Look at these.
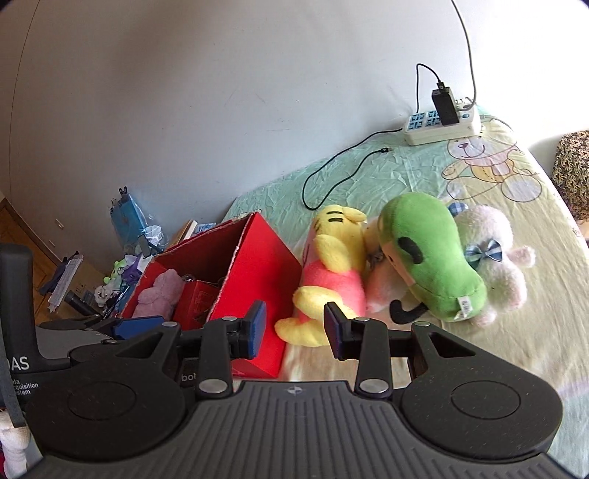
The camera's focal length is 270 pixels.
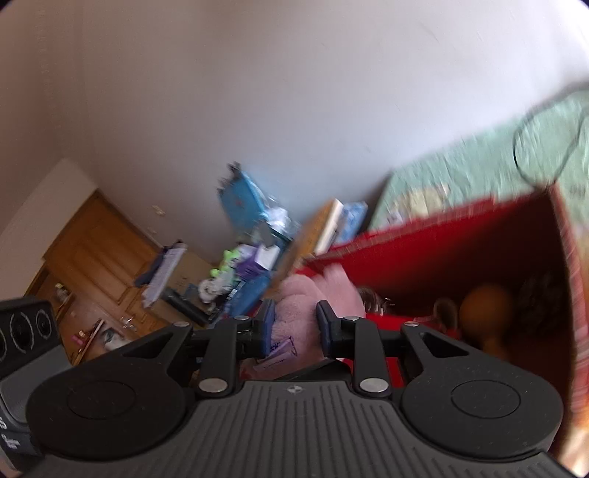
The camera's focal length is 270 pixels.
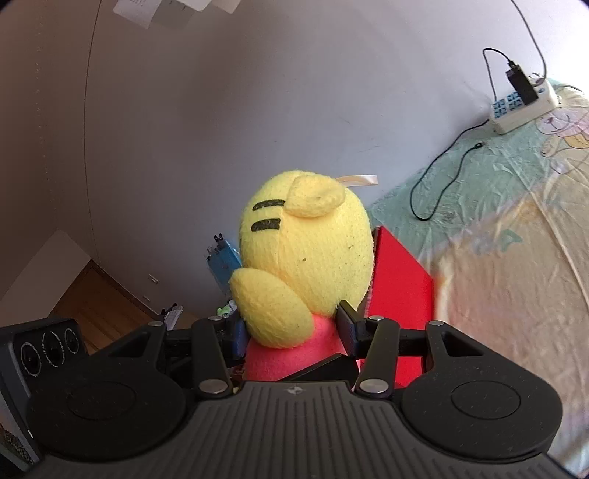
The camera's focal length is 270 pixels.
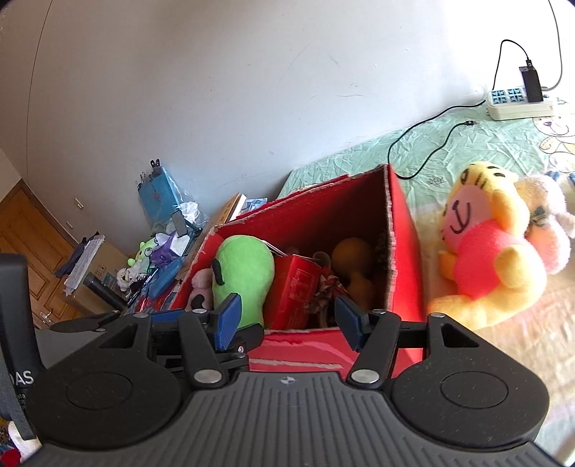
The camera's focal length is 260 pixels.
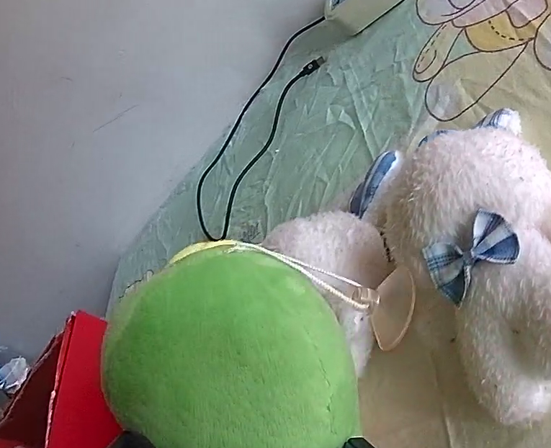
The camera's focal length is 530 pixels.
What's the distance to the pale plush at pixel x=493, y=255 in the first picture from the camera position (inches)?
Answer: ~8.5 in
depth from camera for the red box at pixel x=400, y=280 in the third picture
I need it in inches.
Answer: ~12.6 in
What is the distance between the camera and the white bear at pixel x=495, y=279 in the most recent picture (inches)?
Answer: ~7.5 in
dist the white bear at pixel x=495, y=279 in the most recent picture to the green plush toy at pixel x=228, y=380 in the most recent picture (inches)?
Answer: ~4.7 in
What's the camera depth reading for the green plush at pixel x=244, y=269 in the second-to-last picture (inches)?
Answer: ~11.8 in
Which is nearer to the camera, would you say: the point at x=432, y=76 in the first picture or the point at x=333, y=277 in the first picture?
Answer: the point at x=333, y=277 in the first picture
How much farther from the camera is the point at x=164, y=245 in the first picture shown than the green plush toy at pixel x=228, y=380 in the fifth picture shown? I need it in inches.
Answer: 35.4 in
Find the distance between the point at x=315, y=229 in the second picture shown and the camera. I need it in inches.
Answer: ~24.9 in
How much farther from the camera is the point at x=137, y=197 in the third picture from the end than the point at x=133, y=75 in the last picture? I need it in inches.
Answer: 20.6 in
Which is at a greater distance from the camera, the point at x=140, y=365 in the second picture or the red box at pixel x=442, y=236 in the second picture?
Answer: the red box at pixel x=442, y=236 in the second picture
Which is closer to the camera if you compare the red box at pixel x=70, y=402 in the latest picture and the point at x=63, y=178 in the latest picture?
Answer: the red box at pixel x=70, y=402 in the latest picture
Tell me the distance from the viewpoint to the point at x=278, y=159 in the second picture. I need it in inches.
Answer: ~31.4 in
